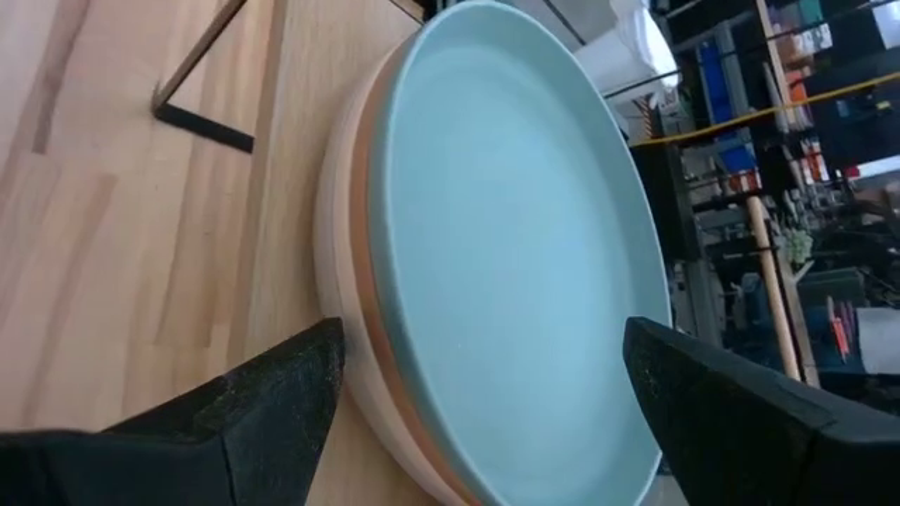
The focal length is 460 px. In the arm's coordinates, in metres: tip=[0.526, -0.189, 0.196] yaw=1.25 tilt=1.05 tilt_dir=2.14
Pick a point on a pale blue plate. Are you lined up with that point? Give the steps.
Pale blue plate: pixel (521, 241)
Spot straight below the gripper: (183, 386)
Offset right in the picture ~ 0.062 m
Offset up in the picture ~ 0.053 m
Picture right, in the arm's axes = (cos(yaw), sin(yaw)) = (cos(1.25), sin(1.25)) = (0.315, 0.949)
Picture up, in the arm's axes = (-sin(yaw), cos(yaw)) = (-0.949, 0.315)
Move = offset right * picture right + offset up * picture up = 0.062 * (0.315, 0.949) + 0.053 * (-0.949, 0.315) = (-0.031, 0.076) m
Target = tip + move = (0.526, -0.189) + (-0.031, 0.076) = (0.495, -0.113) m
Length of the move = sqrt((-0.031)**2 + 0.076**2) = 0.082 m
Lined up (within 0.02 m)? 0.082 >= 0.02, so no
